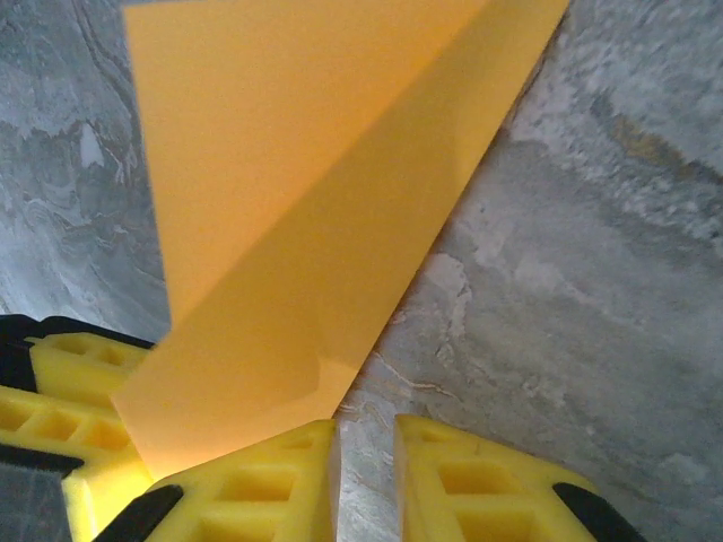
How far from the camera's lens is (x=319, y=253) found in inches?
4.26

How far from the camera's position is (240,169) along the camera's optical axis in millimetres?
122

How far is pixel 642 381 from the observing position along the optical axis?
0.229ft

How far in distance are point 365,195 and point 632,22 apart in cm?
5.5

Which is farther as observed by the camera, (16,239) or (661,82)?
(16,239)

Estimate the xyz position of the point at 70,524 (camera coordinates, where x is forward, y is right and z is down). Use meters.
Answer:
(0.098, -0.066, 0.057)

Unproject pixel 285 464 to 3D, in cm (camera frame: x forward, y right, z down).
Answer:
(7.1, -1.3, 3.1)

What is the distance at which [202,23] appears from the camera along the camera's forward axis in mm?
122

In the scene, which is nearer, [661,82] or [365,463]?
[661,82]

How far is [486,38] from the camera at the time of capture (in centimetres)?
7.5

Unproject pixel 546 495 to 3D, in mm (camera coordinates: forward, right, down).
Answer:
(60, 25, 31)

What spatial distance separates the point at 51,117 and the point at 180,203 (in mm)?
111

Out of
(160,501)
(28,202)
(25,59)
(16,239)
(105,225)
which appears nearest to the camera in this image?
(160,501)

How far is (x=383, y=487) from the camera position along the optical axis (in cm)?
10.9

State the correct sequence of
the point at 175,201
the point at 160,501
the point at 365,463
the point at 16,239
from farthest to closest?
the point at 16,239, the point at 175,201, the point at 365,463, the point at 160,501

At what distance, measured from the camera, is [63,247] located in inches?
8.61

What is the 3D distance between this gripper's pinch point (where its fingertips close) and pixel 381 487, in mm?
25

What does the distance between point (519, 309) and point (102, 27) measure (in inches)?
6.84

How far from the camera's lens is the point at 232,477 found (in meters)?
0.069

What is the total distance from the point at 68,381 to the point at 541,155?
0.142m

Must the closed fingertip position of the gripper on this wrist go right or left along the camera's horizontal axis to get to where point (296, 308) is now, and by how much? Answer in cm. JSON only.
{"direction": "left", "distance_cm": 1.9}

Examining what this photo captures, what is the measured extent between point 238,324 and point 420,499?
86 millimetres

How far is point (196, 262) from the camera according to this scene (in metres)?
0.144

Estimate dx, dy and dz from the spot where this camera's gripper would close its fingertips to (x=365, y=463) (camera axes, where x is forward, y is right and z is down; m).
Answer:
(0.019, 0.000, 0.014)

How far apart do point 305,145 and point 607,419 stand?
0.084 m

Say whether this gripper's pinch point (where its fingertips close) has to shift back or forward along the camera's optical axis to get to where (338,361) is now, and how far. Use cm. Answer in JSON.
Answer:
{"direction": "forward", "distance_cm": 1.8}
